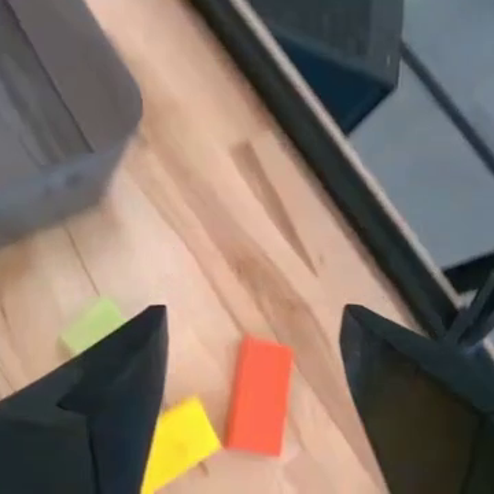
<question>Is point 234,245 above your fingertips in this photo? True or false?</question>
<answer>True.</answer>
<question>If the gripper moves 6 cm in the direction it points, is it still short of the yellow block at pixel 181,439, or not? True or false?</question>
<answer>True.</answer>
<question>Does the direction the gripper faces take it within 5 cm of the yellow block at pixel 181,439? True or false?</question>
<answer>False.</answer>
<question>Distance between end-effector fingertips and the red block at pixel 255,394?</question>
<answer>15.1 cm.</answer>
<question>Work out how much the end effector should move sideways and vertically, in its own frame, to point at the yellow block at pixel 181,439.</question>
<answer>Left 2.8 cm; down 11.7 cm.</answer>
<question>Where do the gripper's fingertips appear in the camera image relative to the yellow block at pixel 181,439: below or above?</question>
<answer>Above.</answer>
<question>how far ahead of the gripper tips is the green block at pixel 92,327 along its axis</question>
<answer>11.3 cm.</answer>
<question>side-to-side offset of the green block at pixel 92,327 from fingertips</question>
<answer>Left 7.7 cm.</answer>
